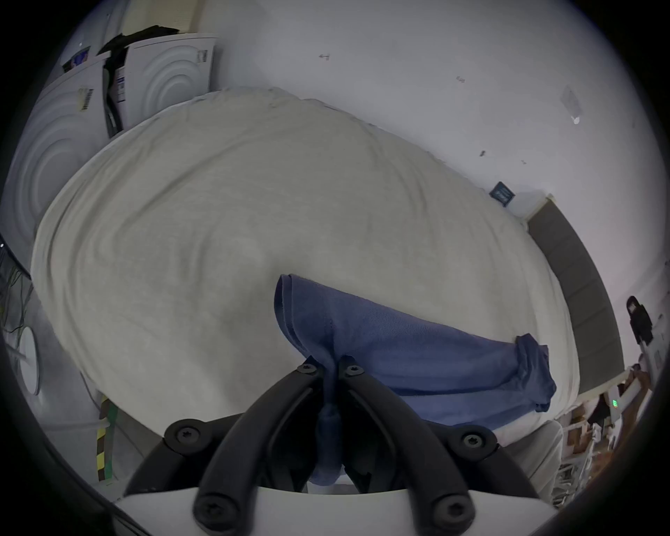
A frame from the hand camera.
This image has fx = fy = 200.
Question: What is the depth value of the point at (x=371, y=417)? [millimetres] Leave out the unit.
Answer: 57

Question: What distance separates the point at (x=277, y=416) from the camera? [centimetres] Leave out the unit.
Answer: 5.4

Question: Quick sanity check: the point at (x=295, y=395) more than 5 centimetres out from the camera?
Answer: yep

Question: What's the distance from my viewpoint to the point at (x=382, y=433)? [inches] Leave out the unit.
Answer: 1.9

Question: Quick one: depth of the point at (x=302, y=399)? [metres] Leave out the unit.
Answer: 0.067

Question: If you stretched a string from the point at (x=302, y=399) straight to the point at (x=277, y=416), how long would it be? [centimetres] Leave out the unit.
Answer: 1.5

